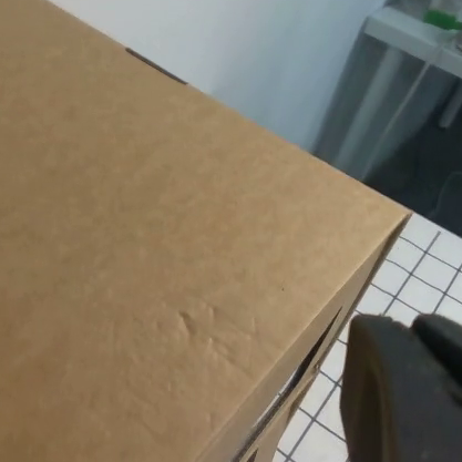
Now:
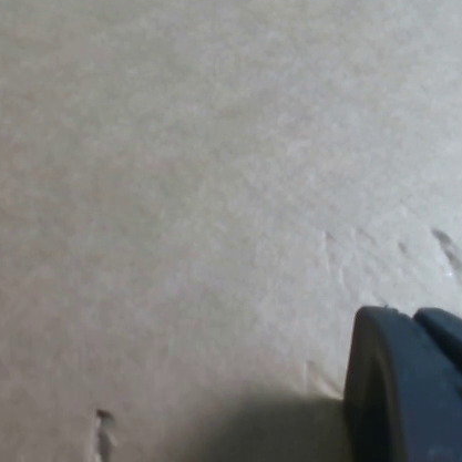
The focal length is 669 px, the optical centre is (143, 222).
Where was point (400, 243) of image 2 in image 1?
[158, 322]
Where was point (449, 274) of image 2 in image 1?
[185, 337]
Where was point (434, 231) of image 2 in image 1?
[181, 313]
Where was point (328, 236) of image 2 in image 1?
[113, 324]
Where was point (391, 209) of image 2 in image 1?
[156, 304]
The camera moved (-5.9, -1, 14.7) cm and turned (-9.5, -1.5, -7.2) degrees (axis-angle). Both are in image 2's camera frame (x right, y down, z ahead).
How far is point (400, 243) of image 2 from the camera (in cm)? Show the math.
Match in image 1: (158, 322)
Lens distortion: small
With the camera's turn undone = (158, 322) rotated by (9.5, 1.5, 7.2) degrees = (170, 213)
Parallax in x = 170 - 400 = -230 px
Pixels from centre = 170 - 143 = 27 px
Depth = (focal length * move right - pixels from centre * move ahead) / parallax = (669 * (-5.9) - 27 * 14.7) / (-230) = (-3947.1 - 396.9) / (-230) = -4344 / (-230) = 18.9 cm
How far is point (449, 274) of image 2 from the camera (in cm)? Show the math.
Match in image 1: (185, 337)
Lens distortion: small
With the camera's turn undone = (185, 337) rotated by (9.5, 1.5, 7.2) degrees = (194, 231)
Parallax in x = 194 - 449 = -255 px
Pixels from centre = 194 - 143 = 51 px
Depth = (focal length * move right - pixels from centre * move ahead) / parallax = (669 * (-5.9) - 51 * 14.7) / (-255) = (-3947.1 - 749.7) / (-255) = -4696.8 / (-255) = 18.4 cm
